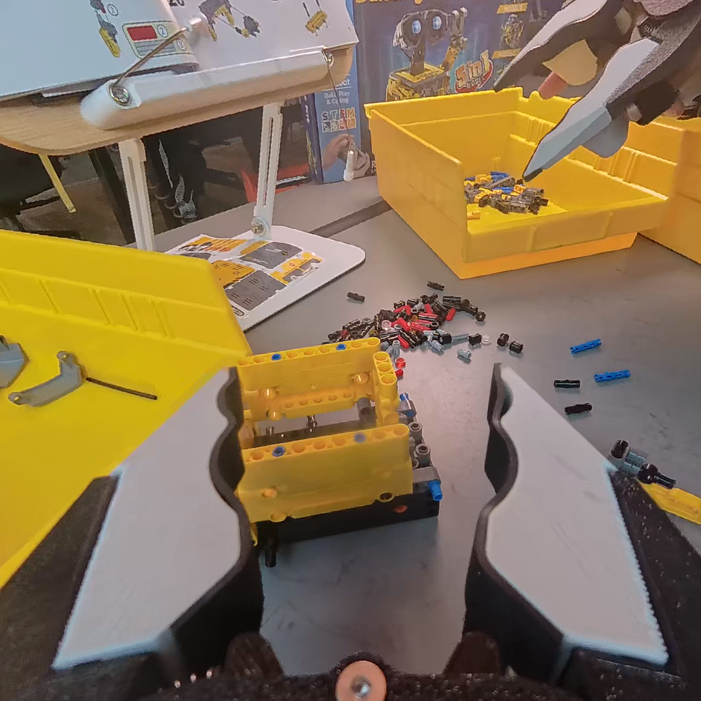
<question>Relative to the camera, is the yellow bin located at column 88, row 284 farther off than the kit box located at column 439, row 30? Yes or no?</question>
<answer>no</answer>
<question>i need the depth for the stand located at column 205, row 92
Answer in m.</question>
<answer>The depth is 0.315 metres.</answer>
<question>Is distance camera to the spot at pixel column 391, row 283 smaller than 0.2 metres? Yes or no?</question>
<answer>no</answer>
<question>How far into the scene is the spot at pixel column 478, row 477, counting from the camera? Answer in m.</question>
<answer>That's 0.234 metres.</answer>
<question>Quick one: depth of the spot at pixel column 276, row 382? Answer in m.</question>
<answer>The camera is 0.224 metres from the spot at pixel column 276, row 382.</answer>
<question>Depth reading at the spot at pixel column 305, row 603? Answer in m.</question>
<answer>That's 0.185 metres.</answer>
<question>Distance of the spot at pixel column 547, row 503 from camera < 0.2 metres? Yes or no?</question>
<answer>yes</answer>
